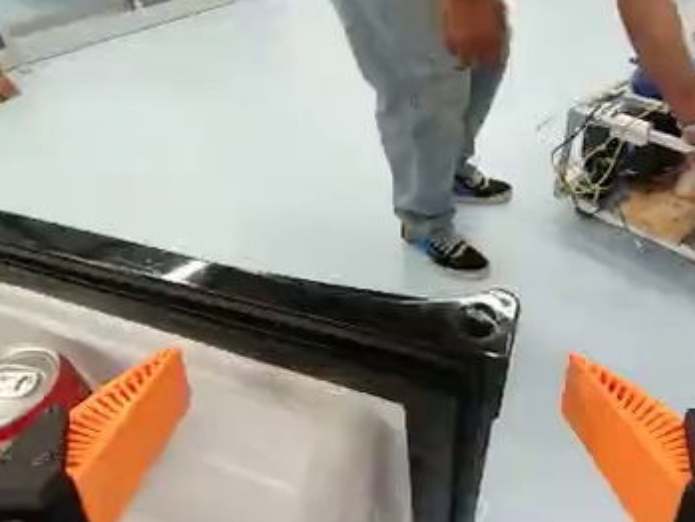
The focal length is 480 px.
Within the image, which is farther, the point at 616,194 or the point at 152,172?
the point at 152,172

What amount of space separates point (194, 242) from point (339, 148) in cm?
70.5

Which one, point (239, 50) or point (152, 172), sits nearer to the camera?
point (152, 172)

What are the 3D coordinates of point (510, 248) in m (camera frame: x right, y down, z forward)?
(0.482, -0.038, 1.367)

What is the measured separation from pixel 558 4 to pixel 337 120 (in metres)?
2.039

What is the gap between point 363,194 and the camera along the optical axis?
165.5cm

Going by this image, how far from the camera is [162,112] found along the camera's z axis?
235.6cm

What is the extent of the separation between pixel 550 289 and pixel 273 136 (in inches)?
52.59

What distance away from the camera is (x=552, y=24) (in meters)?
2.774

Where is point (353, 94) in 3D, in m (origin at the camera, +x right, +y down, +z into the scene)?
(0.032, -0.808, 2.301)

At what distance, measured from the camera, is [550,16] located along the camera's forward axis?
2.884 meters

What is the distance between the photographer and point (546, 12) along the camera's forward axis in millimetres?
2918

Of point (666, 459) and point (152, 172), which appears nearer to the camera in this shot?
point (666, 459)

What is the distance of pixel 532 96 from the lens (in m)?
2.099

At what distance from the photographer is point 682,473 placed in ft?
0.375

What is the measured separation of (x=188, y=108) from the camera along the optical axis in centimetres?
236.2

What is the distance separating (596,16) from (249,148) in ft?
7.712

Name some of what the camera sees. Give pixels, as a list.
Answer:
- red can (18, 393)
